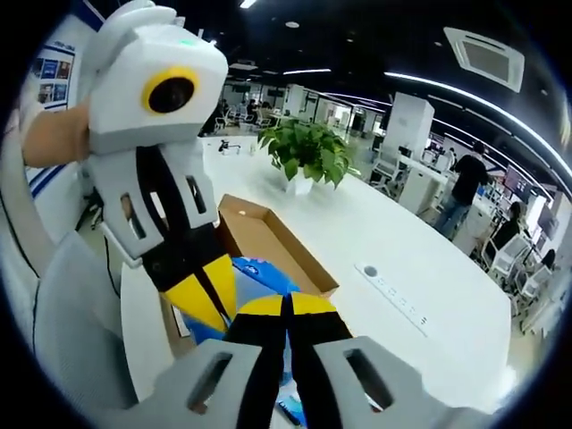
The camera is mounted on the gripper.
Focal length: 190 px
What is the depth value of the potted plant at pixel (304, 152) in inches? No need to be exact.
25
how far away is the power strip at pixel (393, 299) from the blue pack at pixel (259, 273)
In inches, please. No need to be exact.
16
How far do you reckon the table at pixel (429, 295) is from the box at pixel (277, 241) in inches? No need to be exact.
19
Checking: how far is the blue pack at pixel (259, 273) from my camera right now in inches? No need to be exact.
6
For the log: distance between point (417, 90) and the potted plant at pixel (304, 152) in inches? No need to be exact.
208
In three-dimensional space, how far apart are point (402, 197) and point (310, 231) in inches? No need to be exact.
110
